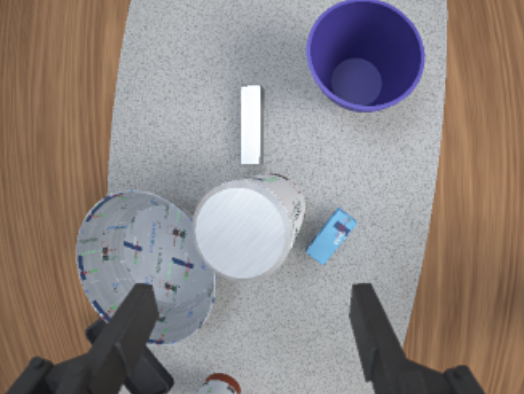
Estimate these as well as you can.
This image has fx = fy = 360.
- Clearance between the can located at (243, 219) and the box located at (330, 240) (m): 0.017
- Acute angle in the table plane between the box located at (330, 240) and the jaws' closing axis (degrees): 53
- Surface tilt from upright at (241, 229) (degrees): 90
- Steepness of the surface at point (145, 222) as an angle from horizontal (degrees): 1
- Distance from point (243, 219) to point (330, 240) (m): 0.123
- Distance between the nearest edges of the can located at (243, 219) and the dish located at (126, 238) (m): 0.016
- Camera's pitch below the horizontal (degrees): 77
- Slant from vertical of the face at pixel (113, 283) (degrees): 20
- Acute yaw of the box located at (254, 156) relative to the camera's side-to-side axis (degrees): 90
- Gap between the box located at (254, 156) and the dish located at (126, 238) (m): 0.063
